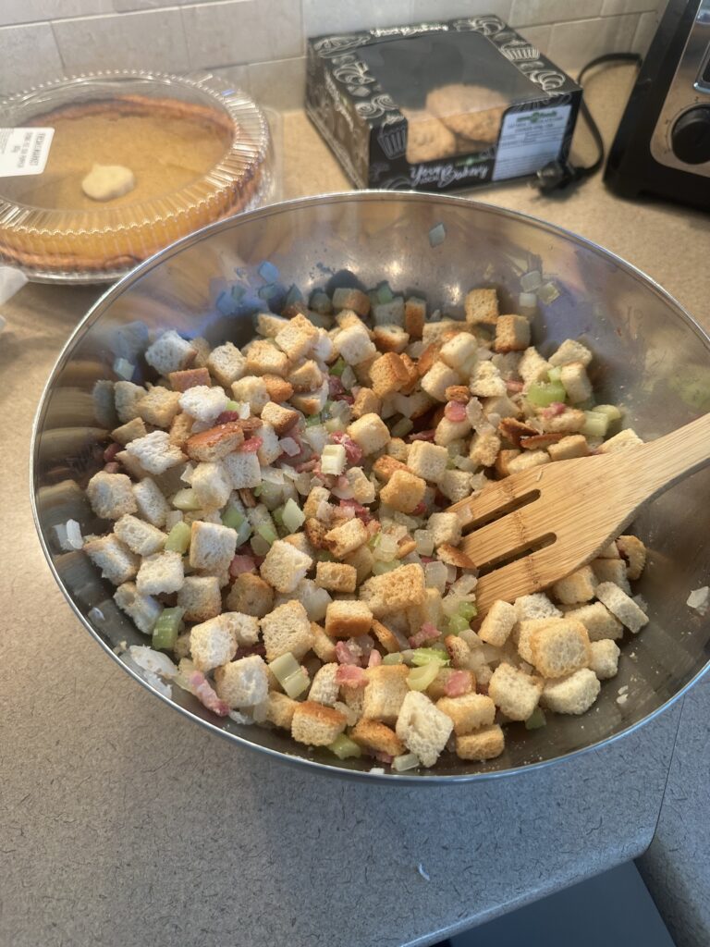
how long is the bakery box actually, not in the image
[inches] Tell me briefly.
9 inches end to end.
Estimate depth: the white label on container at (529, 141). [inches] Tell me briefly.
33 inches from the camera.
